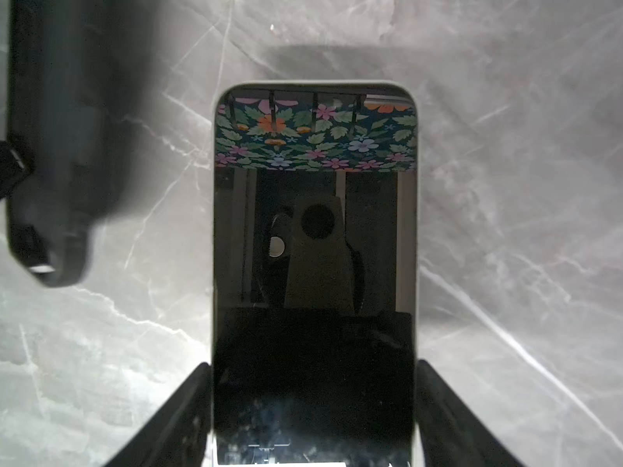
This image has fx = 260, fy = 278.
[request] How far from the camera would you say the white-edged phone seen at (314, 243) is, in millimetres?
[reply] 91 mm or so.
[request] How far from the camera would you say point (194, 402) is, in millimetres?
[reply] 79 mm or so.
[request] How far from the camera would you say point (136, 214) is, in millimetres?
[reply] 125 mm or so.
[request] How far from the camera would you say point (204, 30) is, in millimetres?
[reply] 112 mm or so.
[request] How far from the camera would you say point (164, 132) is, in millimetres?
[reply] 119 mm or so.
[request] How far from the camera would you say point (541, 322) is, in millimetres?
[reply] 113 mm or so.
